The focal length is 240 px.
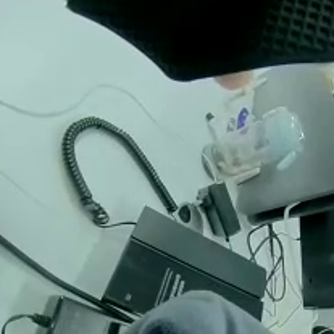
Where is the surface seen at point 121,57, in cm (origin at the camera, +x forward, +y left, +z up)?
(39.6, 7.3, 18.0)

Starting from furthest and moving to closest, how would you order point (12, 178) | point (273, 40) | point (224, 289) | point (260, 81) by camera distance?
point (260, 81)
point (224, 289)
point (12, 178)
point (273, 40)

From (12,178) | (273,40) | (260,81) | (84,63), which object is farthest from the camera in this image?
(260,81)

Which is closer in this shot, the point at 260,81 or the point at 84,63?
the point at 84,63

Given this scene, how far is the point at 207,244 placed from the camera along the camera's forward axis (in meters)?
0.285

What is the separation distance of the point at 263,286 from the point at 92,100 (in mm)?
331

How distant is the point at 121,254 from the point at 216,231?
209 mm

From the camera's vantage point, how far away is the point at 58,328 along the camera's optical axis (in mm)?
157

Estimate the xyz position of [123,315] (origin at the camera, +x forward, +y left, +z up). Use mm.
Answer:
(215, 47, -148)

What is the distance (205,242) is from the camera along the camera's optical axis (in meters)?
0.285

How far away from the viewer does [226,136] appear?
1.474 ft

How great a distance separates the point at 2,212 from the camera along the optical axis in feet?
0.631

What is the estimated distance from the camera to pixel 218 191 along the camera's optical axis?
0.378 metres

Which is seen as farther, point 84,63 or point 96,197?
point 84,63

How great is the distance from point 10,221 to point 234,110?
61.0cm

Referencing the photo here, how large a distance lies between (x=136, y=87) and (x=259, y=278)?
338 mm

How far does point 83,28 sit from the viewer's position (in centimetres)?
35.5

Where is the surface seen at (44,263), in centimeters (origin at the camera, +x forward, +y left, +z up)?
(19.8, 11.4, -8.3)

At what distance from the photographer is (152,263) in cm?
24.2

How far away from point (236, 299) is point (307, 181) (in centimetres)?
26.2

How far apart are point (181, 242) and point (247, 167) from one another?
0.220 meters

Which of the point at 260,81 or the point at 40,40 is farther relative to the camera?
the point at 260,81

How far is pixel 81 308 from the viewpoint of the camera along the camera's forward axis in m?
0.176
